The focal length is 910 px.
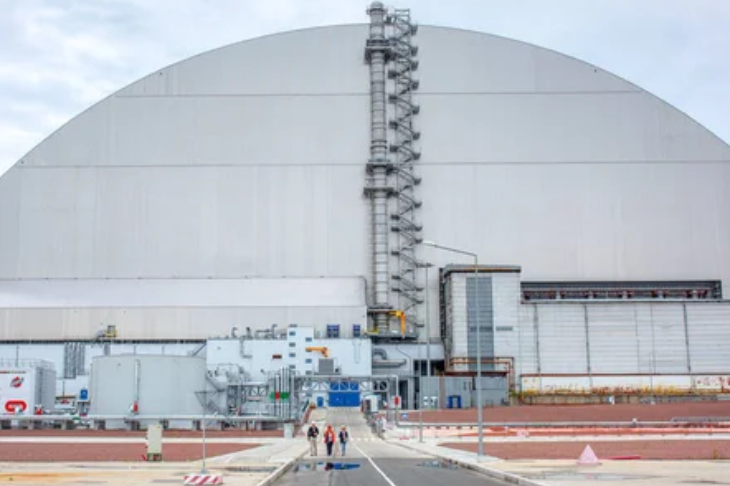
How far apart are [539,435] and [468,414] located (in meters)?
19.5

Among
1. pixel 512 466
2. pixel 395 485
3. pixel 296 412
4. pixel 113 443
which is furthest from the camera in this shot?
pixel 296 412

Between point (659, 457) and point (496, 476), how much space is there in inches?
355

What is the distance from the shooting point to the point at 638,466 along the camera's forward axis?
93.3ft

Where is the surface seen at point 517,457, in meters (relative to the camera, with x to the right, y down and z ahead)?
(5.86, 8.23, 35.16)

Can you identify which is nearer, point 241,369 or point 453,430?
point 453,430

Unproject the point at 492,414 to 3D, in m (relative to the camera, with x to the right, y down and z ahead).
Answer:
(10.06, 13.48, 72.04)

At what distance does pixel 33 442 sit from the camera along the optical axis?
48435 mm

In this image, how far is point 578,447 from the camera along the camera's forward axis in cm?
4112

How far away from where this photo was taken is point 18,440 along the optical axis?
50.0 metres

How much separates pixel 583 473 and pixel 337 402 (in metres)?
52.1

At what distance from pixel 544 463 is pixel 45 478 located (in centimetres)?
1617

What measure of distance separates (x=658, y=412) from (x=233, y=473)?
5123 cm

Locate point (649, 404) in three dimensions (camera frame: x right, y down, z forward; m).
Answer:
(24.84, 14.09, 80.50)

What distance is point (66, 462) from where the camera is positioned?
32218 millimetres

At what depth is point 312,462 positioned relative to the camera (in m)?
36.6

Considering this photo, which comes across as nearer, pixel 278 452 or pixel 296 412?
pixel 278 452

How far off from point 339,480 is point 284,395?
43.0 m

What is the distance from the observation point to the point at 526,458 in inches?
1343

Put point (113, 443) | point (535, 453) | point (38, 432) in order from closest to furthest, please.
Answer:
point (535, 453), point (113, 443), point (38, 432)

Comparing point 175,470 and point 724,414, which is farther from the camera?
point 724,414

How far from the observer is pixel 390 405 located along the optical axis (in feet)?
257

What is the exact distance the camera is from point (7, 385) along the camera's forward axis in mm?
65505
